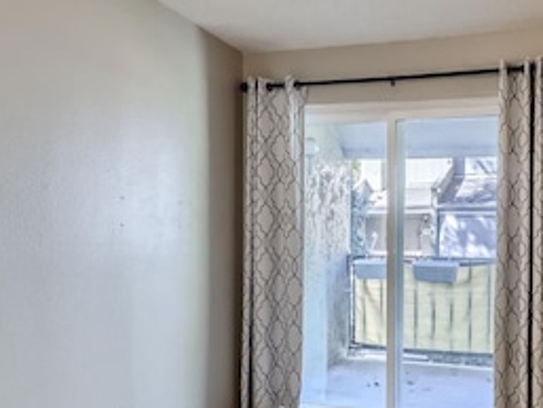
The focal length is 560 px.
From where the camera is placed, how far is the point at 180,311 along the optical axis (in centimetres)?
329

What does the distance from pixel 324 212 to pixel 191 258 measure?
0.92 m

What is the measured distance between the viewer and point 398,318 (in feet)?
11.3

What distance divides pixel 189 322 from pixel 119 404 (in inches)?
25.4

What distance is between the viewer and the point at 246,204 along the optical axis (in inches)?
146

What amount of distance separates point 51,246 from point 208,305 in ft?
4.04

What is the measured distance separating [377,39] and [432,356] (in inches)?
79.8

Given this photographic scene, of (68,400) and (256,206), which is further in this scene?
(256,206)

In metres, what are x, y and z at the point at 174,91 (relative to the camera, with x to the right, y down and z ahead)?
(-0.47, -0.59, 3.26)

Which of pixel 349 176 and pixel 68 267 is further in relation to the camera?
pixel 349 176

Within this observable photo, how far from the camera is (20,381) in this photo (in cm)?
235

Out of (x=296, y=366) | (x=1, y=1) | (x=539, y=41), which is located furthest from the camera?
(x=296, y=366)

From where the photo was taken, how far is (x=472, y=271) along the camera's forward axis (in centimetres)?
327

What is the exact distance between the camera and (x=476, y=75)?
10.3ft

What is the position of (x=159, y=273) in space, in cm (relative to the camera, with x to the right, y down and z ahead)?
(-54, 38, 314)

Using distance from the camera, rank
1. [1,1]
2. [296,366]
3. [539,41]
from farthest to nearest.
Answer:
[296,366]
[539,41]
[1,1]

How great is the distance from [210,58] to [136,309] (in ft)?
5.12

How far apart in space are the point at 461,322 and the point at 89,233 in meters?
2.16

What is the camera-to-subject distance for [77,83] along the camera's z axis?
265 centimetres

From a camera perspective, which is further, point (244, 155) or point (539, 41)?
point (244, 155)

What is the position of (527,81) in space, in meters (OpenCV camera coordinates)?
(1.44, -0.69, 2.93)

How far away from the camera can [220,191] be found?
145 inches

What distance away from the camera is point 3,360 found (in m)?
2.29
